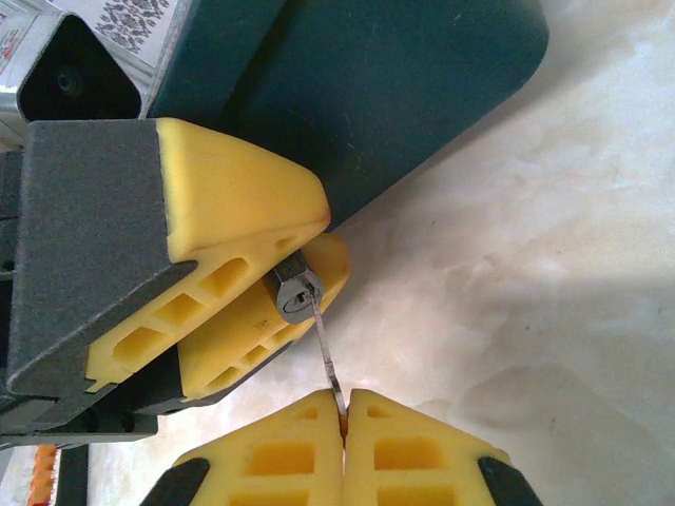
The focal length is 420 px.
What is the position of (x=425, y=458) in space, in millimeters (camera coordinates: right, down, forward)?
(15, 35, 72)

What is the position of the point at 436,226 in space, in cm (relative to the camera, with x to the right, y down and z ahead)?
(3.4, -1.1, 14.2)

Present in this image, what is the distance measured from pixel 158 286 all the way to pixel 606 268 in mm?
100

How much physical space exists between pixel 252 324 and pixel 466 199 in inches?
3.09

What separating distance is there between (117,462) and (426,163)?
283 millimetres

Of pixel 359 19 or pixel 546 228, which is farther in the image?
pixel 546 228

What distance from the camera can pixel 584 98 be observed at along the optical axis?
0.381ft

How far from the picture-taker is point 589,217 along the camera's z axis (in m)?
0.105

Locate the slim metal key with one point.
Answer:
(326, 353)

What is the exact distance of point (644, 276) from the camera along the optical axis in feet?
0.301

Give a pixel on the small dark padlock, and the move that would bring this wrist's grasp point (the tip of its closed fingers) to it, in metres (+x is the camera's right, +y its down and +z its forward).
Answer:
(293, 290), offset (-0.012, -0.027, 0.012)

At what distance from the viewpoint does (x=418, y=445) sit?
0.071 metres

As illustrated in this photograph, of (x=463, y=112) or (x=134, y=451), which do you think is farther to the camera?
(x=134, y=451)

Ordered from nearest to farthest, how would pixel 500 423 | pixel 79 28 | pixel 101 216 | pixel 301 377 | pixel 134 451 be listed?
pixel 101 216
pixel 500 423
pixel 79 28
pixel 301 377
pixel 134 451

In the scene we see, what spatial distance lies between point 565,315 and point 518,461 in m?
0.037

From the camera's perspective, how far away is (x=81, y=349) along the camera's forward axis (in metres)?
0.076

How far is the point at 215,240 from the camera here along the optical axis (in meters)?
0.080

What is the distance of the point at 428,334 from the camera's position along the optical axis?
0.425 feet

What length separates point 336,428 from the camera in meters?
0.073
